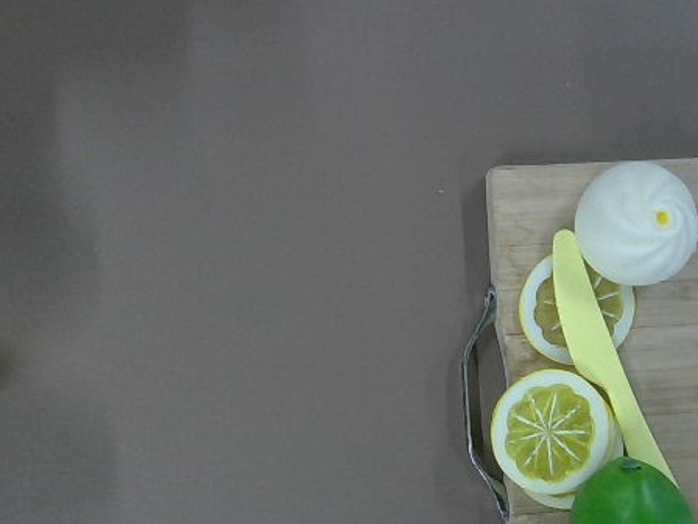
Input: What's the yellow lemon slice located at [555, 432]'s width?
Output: About 5.7 centimeters.
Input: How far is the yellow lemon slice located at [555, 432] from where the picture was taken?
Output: About 34.1 centimeters.
